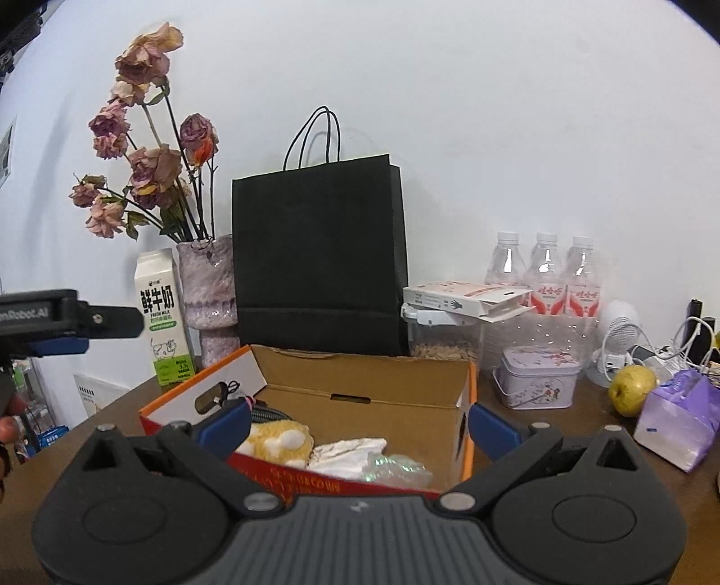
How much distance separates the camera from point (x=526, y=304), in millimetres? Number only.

416

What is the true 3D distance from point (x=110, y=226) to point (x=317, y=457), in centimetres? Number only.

46.6

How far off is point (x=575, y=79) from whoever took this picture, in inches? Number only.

13.6

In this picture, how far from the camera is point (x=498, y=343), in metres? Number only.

0.467

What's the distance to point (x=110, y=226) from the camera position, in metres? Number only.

0.404

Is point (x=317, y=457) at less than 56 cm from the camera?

Yes.

